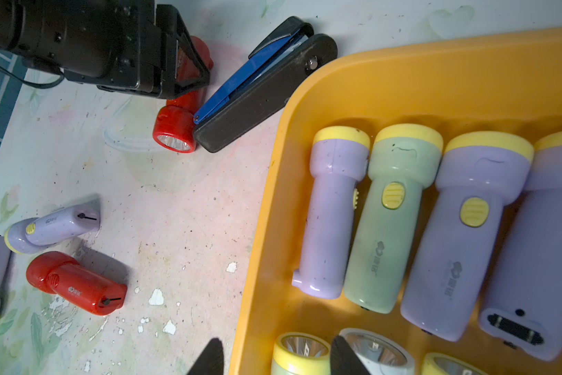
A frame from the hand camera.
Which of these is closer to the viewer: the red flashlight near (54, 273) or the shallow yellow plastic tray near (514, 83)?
The shallow yellow plastic tray
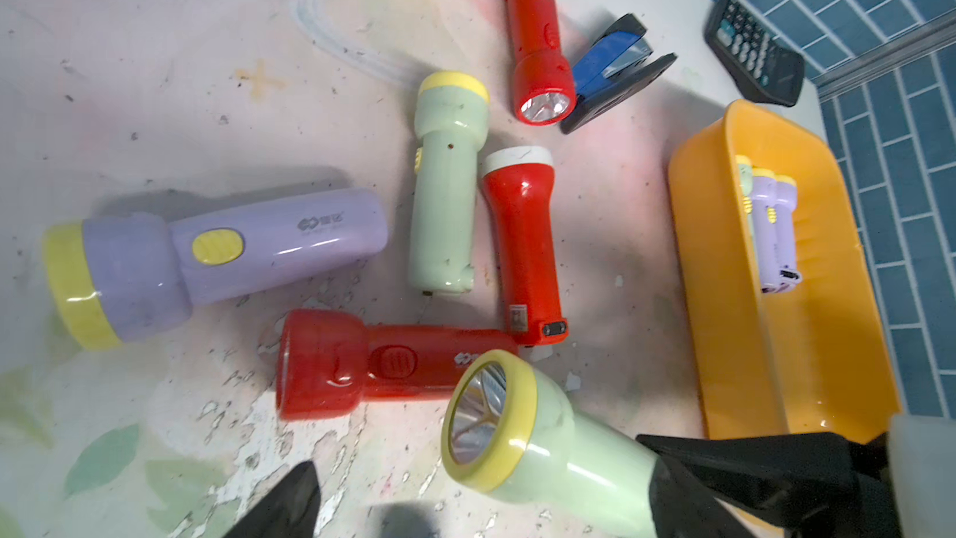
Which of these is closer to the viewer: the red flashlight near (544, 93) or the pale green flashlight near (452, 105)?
The pale green flashlight
